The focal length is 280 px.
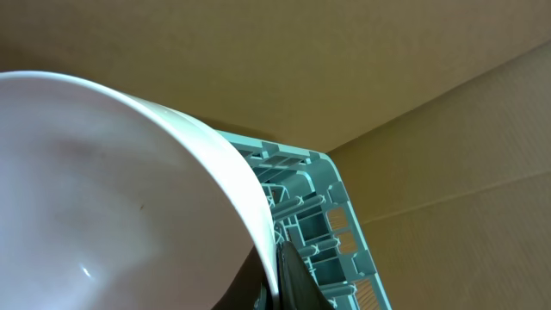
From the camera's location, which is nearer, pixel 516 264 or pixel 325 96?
pixel 325 96

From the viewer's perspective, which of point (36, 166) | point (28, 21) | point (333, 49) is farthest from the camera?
point (333, 49)

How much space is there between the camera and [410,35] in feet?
1.018

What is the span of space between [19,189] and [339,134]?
49.2cm

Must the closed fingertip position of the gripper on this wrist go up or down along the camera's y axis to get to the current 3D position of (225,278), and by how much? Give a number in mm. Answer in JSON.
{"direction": "down", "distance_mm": 21}

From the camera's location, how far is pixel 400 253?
1.868 ft

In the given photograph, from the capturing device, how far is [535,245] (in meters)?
0.453

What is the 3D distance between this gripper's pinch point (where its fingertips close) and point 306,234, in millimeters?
323

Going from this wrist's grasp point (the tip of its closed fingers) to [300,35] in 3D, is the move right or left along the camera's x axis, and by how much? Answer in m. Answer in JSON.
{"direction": "right", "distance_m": 0.026}

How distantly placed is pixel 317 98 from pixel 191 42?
0.660 ft

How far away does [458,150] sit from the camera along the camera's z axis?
0.528 metres

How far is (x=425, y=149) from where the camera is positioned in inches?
22.05

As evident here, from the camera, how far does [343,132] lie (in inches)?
21.03

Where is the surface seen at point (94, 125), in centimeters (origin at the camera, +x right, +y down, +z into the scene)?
(-6.8, -1.1, 10.6)

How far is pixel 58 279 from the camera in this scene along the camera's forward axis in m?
0.120

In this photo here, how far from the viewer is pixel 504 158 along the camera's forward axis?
0.486 meters

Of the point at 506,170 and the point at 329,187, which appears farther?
the point at 506,170

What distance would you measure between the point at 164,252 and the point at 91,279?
1.30 inches

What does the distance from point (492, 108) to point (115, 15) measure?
23.43 inches

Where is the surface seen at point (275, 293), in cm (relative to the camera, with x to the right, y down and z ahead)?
(0.0, 3.2, 6.4)

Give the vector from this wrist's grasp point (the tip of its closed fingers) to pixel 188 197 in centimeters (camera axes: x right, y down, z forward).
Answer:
(-3.8, -1.5, 3.0)

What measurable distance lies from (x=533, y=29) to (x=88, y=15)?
20.89 inches

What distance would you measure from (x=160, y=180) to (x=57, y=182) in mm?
41

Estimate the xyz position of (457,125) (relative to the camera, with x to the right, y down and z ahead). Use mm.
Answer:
(353, -54, 531)

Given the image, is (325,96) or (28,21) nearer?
(28,21)

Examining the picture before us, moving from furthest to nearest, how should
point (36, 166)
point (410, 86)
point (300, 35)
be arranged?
point (410, 86)
point (300, 35)
point (36, 166)

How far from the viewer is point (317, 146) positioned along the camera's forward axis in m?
0.567
